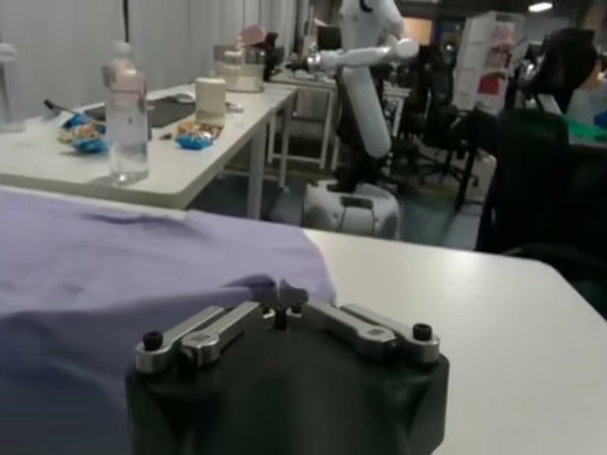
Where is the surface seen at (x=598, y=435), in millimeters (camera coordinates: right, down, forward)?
(232, 164, 327)

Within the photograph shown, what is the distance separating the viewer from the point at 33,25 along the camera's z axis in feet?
6.560

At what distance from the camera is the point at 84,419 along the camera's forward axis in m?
0.284

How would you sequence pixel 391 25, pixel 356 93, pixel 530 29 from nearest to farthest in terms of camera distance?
pixel 391 25
pixel 356 93
pixel 530 29

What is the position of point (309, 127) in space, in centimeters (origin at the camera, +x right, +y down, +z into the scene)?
(6.6, -118.1, 489.5)

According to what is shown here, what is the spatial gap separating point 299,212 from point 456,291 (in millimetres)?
2291

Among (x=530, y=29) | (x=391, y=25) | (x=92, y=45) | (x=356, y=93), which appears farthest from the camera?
(x=530, y=29)

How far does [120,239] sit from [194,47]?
4.041 meters

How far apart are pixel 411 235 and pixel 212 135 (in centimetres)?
181.9

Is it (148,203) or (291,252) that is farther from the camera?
(148,203)

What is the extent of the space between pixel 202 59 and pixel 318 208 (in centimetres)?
282.0

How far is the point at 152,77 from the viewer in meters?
3.286

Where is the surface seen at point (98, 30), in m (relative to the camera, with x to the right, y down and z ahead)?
(-1.287, -1.233, 2.514)

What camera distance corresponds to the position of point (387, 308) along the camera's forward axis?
45.3 cm

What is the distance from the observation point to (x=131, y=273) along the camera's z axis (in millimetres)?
457

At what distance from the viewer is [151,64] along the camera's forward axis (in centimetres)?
323.5

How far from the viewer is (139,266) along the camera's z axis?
0.475 m

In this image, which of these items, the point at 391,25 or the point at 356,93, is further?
the point at 356,93

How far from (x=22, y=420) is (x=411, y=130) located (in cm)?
379.5

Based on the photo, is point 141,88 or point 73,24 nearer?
point 141,88

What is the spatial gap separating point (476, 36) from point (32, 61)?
4.434 meters

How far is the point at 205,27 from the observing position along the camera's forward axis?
421.7 centimetres

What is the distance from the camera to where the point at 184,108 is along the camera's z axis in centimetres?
146.0
